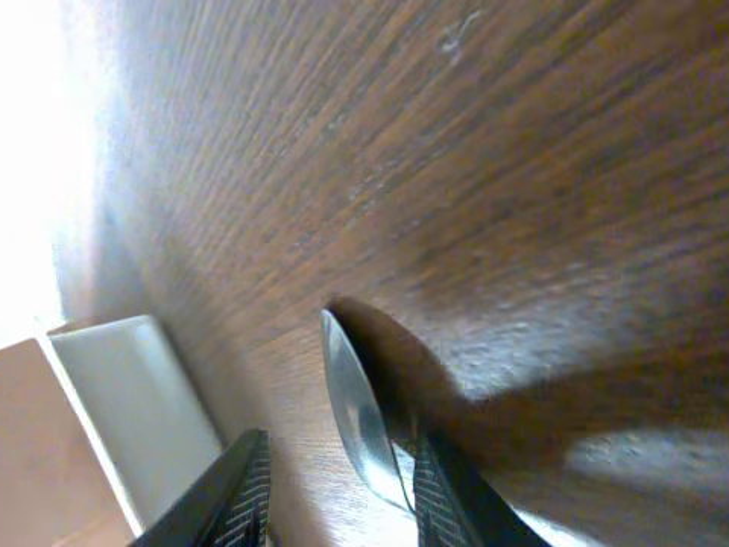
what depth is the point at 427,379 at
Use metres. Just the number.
0.090
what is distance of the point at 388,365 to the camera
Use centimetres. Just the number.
9.9
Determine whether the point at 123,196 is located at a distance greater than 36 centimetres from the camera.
no
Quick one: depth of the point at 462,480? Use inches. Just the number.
2.8
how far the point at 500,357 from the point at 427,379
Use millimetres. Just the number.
19
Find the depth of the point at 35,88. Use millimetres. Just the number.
279
